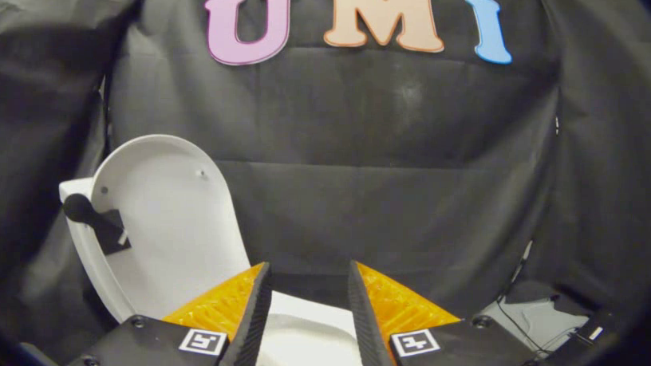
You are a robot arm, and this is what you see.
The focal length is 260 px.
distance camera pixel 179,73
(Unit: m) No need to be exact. From the lens, pixel 179,73 is about 0.66 m away.
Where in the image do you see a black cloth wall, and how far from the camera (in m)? 393,156, 0.72 m
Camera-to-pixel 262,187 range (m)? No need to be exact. From where the picture was taken, pixel 262,187 is about 0.76 m away.
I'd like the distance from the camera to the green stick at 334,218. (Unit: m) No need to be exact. This photo doesn't show any green stick.
